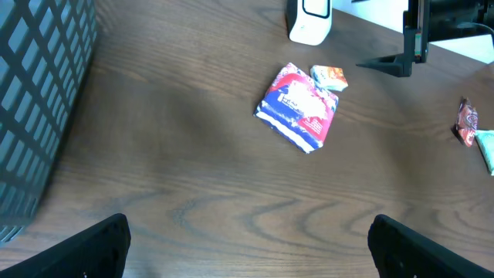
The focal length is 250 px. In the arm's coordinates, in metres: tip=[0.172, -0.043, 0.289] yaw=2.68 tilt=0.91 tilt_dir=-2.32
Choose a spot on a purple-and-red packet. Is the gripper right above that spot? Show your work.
Purple-and-red packet: pixel (297, 105)
Going straight down, the gripper lands at: (173, 240)
Error right in the picture ≈ 0.189 m
Error up in the picture ≈ 0.236 m
Picture right, in the arm's axes = (cos(yaw), sin(yaw)) = (cos(2.68), sin(2.68)) = (-0.895, 0.445)
Picture up, in the arm's axes = (-sin(yaw), cos(yaw)) = (-0.445, -0.895)
Move = error right × picture right + error up × picture up = 0.189 × (-0.895, 0.445) + 0.236 × (-0.445, -0.895) = (-0.274, -0.127) m
Target = tip + move = (0.172, -0.043) + (-0.274, -0.127) = (-0.102, -0.170) m
Distance to move = √((-0.274)² + (-0.127)²) = 0.302 m
Lined up (within 0.02 m)? 0.302 ≥ 0.02, so no
